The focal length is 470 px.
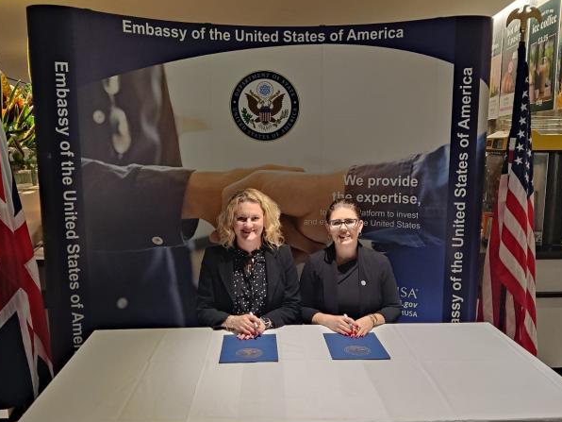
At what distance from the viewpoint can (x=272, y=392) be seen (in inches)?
66.8

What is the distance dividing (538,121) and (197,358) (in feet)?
11.1

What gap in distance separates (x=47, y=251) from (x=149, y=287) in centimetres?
48

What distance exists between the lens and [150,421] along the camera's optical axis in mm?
1553

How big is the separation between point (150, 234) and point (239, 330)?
0.61 metres

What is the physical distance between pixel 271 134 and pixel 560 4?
285 centimetres

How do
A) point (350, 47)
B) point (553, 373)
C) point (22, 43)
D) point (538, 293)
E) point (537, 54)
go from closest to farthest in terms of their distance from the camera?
point (553, 373) → point (350, 47) → point (538, 293) → point (537, 54) → point (22, 43)

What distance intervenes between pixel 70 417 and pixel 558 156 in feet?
10.2

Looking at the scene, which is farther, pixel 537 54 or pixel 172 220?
pixel 537 54

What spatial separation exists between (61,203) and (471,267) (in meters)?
1.95

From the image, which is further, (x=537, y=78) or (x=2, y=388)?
(x=537, y=78)

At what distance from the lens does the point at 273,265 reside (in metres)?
2.23

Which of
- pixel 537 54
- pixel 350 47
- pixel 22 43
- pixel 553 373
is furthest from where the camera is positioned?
pixel 22 43

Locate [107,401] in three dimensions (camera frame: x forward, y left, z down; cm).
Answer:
(166, 60, 66)

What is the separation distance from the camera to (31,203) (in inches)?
138

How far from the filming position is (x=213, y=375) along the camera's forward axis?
1814 mm

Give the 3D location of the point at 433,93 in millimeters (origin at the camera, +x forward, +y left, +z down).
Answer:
(2200, -713, -547)

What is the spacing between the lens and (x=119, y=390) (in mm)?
1727

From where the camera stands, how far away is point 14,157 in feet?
10.5

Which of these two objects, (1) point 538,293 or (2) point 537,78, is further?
(2) point 537,78

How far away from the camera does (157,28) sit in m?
2.13

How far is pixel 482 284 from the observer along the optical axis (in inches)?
101

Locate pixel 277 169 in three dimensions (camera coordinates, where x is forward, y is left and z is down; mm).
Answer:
(2234, 15, -196)
